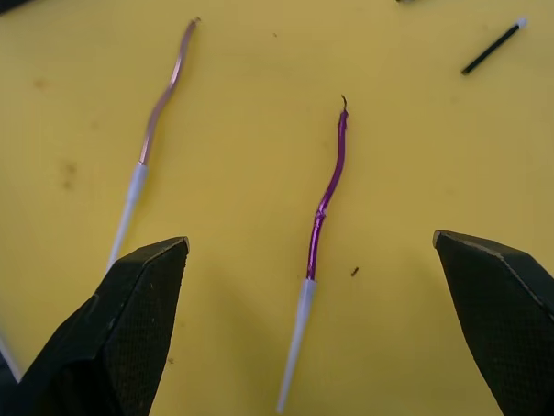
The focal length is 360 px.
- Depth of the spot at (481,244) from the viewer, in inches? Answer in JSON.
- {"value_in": 3.4}
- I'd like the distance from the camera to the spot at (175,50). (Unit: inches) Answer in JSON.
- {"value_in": 6.4}
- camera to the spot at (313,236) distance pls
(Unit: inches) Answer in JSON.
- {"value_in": 5.4}
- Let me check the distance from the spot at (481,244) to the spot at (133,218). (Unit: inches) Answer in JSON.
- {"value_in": 4.6}
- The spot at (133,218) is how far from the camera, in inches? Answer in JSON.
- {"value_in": 5.4}
